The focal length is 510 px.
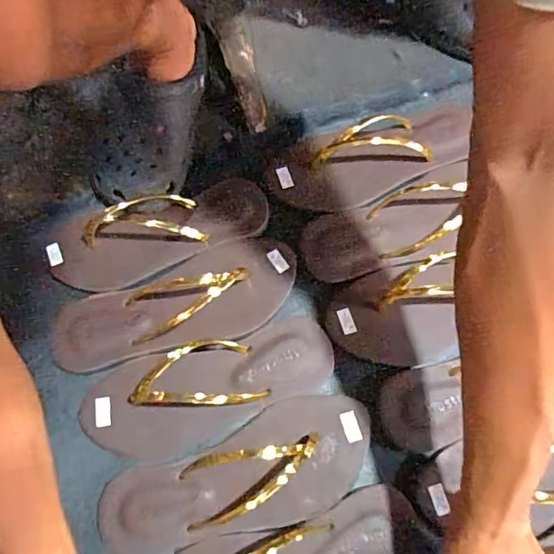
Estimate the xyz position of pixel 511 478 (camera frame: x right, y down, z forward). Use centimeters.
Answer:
(14.1, 12.1, 30.5)

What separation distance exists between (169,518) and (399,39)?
1.877 ft

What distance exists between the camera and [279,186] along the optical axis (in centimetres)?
54.0

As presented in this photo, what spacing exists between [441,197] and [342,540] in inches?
13.06

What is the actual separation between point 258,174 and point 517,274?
338mm

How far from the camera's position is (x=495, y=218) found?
266 mm

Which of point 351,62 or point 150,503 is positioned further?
point 351,62

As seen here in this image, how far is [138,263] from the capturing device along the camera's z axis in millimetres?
504

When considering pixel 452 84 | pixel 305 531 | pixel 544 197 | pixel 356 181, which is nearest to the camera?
pixel 544 197

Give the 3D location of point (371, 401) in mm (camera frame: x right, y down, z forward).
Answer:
(86, 113, 460)

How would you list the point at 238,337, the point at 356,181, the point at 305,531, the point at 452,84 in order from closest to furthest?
the point at 305,531
the point at 238,337
the point at 356,181
the point at 452,84

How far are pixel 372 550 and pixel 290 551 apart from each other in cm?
6.8

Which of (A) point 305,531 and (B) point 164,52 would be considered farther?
(B) point 164,52

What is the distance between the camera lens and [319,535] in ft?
1.380

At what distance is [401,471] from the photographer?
44.1 cm

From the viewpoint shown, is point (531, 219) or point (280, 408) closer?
point (531, 219)

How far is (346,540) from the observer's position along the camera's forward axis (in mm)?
420

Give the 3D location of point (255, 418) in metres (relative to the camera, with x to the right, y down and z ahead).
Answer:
(-0.019, 0.127, 0.453)

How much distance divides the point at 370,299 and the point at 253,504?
211 mm

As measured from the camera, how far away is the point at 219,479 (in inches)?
17.20

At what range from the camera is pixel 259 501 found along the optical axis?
1.415 feet

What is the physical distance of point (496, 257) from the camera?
26.8cm

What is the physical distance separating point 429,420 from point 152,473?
24.8 cm
